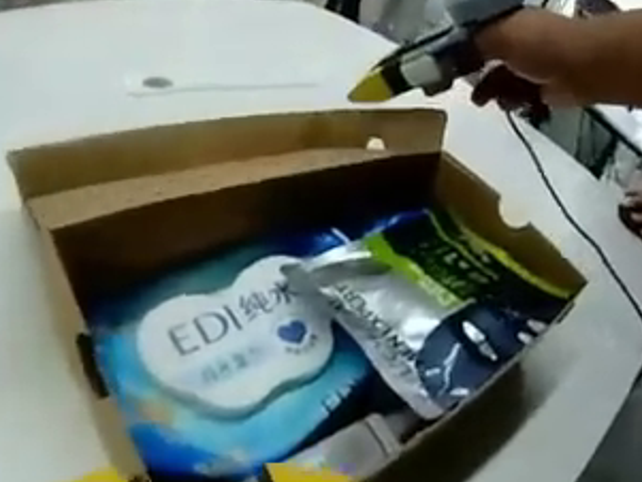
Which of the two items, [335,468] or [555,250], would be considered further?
[555,250]

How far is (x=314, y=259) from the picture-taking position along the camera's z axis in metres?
0.259

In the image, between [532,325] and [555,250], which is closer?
[532,325]

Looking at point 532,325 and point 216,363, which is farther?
point 532,325

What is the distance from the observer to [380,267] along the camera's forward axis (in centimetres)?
26.4

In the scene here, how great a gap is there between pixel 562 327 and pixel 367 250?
24.1 centimetres

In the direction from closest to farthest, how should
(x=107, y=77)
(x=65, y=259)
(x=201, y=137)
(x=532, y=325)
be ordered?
1. (x=65, y=259)
2. (x=532, y=325)
3. (x=201, y=137)
4. (x=107, y=77)

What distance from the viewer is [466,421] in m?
0.273

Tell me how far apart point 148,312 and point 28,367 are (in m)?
0.081

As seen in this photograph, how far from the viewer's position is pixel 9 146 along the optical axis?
356mm

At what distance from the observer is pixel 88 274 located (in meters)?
0.200

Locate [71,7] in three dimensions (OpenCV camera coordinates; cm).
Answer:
(-51.2, -53.8, 79.0)

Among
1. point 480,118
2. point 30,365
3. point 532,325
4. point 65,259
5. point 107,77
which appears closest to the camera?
point 65,259

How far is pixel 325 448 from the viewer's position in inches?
7.79

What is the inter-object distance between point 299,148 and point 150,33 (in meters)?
0.461

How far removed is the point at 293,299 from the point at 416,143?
197 millimetres

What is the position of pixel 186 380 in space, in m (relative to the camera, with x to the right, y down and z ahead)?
(-0.062, 0.067, 0.200)

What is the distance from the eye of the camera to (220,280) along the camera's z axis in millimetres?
244

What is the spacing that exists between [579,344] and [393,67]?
29.8 centimetres

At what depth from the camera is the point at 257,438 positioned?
0.193 meters

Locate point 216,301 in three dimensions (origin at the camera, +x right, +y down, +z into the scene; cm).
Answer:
(-5.5, 3.2, 23.4)

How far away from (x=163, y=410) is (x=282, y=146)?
0.300 m

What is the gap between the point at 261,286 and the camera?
24.7 cm
